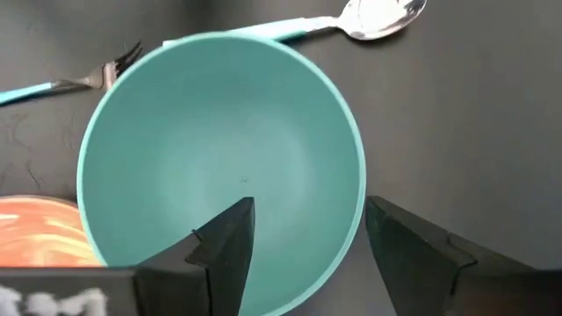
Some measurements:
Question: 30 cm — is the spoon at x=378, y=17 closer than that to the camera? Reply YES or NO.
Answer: YES.

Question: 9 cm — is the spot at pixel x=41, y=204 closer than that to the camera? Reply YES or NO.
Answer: NO.

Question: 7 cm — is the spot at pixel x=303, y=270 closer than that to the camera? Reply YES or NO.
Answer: NO.

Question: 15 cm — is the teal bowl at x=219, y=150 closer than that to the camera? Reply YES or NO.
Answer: NO.

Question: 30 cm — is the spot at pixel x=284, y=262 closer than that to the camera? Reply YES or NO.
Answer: YES.

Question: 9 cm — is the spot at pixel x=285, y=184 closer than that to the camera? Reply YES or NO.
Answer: NO.

